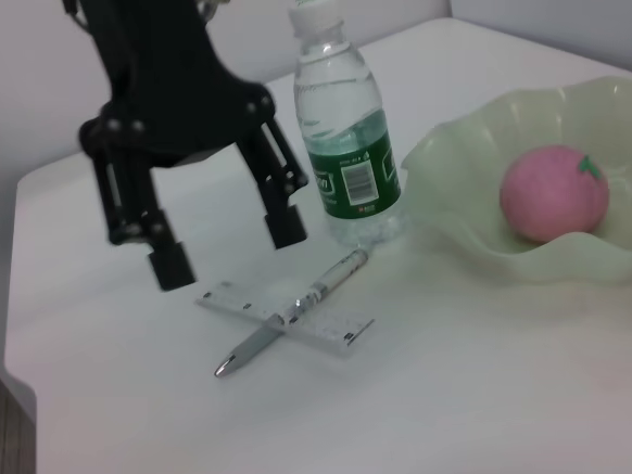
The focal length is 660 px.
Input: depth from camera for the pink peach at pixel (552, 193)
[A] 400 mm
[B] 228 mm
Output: A
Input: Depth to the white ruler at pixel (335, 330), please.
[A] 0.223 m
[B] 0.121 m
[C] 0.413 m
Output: C
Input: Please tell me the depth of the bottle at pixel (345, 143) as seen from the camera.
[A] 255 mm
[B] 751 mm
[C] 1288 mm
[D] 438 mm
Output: D
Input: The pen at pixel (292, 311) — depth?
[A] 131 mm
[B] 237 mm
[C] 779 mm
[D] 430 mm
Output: D
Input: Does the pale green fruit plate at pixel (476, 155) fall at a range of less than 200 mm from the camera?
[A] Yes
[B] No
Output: B
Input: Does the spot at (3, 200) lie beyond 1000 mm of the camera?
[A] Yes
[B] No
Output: B
